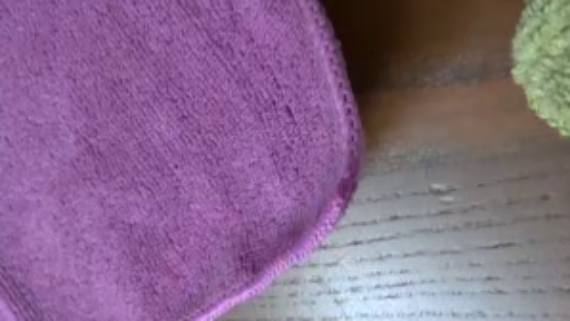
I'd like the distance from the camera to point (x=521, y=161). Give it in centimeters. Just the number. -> 14
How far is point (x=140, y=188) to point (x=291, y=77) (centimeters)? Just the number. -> 6
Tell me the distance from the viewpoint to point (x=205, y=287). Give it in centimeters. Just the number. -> 18
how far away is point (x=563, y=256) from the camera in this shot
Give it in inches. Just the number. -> 6
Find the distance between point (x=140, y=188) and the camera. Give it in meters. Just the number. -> 0.18
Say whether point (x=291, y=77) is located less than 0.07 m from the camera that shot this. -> no
